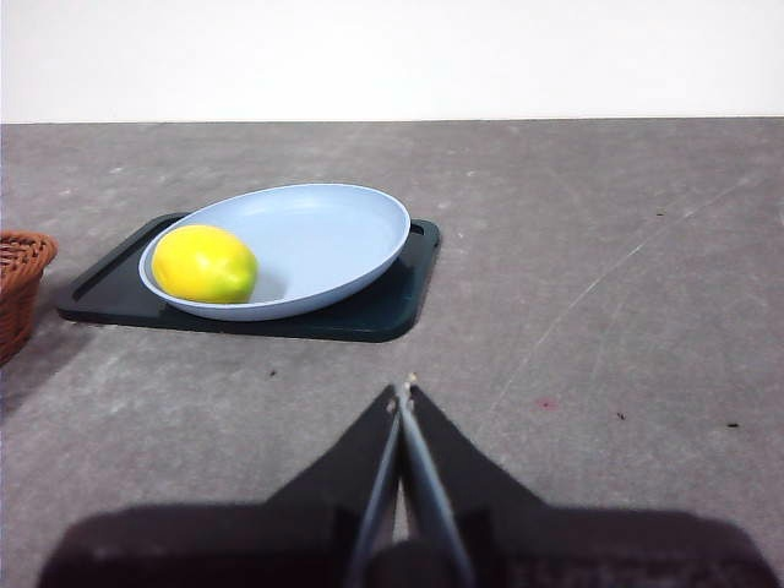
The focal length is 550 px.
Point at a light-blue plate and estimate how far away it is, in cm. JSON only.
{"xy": [322, 239], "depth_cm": 44.8}
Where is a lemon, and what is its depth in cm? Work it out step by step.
Pixel: (202, 263)
Edge pixels: (201, 302), (207, 226)
Size in the image = √((207 - 201)² + (302 - 226)²) = 76 px
Actual size ≈ 5.1 cm
Distance = focal length × actual size / size in the image = 550 × 5.1 / 76 = 36.9 cm
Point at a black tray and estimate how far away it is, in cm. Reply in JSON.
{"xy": [110, 294], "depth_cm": 41.1}
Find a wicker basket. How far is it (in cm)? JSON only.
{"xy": [26, 251], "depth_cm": 36.6}
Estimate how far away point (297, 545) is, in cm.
5.3
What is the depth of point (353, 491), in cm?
8.2
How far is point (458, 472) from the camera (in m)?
0.088
